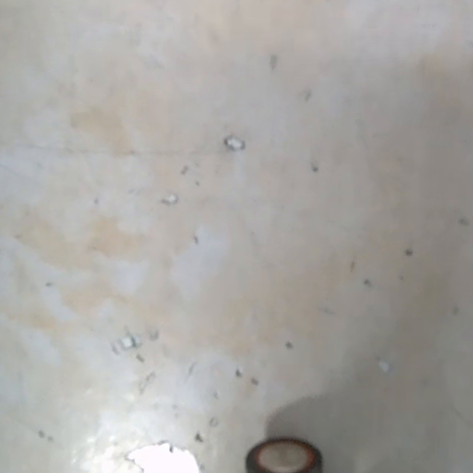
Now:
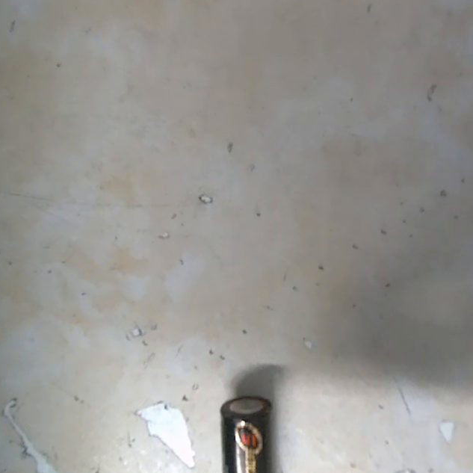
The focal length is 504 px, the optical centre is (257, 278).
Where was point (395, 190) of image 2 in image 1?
out of view
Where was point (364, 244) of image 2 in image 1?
out of view
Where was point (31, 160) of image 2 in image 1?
out of view
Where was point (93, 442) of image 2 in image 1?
out of view
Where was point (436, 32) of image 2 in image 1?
out of view
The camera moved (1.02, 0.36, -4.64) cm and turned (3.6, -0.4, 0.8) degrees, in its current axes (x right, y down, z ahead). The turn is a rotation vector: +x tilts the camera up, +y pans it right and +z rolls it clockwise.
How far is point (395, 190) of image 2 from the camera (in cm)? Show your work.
Match in image 1: out of view, so can't triangulate
Depth ≈ 13.1 cm
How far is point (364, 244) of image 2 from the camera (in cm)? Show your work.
Match in image 1: out of view, so can't triangulate
Depth ≈ 13.4 cm
